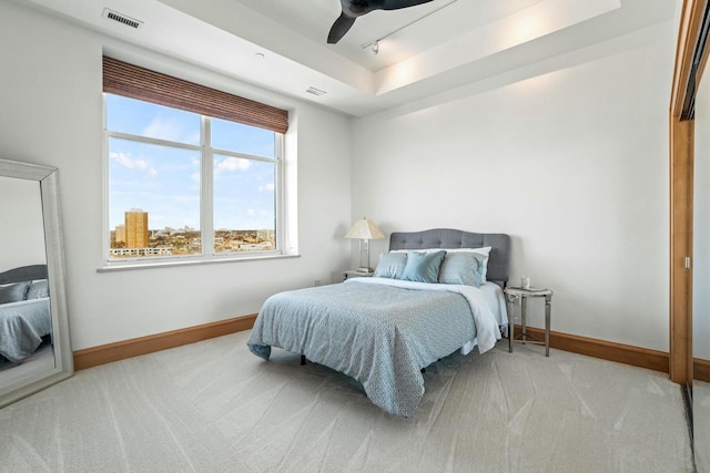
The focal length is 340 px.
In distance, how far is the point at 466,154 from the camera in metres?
3.90

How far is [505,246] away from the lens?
350 centimetres

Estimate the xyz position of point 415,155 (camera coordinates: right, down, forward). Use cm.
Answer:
(77, -103, 438)

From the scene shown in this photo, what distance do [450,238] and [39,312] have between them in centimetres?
372

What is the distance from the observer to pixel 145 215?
341cm

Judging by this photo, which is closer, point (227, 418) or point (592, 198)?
point (227, 418)

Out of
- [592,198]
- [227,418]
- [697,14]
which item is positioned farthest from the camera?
[592,198]

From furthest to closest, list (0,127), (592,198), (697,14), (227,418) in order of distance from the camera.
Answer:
(592,198) > (0,127) > (227,418) > (697,14)

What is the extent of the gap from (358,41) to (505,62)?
1.47 metres

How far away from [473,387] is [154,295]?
2.90m

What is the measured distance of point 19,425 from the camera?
196cm

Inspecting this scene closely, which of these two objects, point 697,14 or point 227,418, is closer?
point 697,14

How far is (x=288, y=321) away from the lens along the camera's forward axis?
2.66m

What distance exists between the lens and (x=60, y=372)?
256cm

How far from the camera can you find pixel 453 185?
4.02 meters

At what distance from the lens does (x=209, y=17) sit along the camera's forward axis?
107 inches

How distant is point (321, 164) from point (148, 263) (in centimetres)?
242

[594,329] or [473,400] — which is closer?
[473,400]

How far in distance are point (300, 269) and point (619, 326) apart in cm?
339

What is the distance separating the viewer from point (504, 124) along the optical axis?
3.62 metres

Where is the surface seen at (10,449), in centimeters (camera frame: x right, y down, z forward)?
(-176, 109, 175)

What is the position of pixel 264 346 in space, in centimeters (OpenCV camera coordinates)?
(-77, 94, 293)

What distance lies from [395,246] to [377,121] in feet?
5.89
